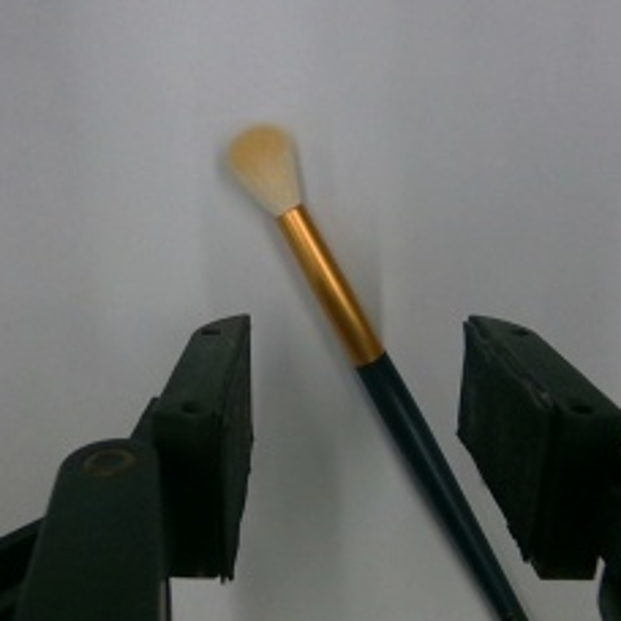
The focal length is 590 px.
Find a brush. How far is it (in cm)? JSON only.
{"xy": [262, 153], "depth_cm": 11.3}
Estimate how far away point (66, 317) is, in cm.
12.0
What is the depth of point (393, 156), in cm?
12.2
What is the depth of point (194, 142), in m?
0.117
